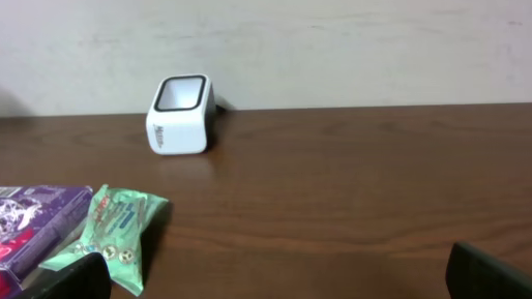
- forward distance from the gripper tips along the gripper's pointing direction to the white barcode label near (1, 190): 23.1 cm
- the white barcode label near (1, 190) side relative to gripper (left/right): left
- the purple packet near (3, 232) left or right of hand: left
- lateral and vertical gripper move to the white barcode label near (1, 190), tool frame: 28.7 cm to the left, then 10.8 cm down
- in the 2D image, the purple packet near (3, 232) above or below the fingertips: above
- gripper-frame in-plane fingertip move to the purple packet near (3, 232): 23.7 cm to the left, then 11.1 cm down
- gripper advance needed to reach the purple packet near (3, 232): 16.5 cm
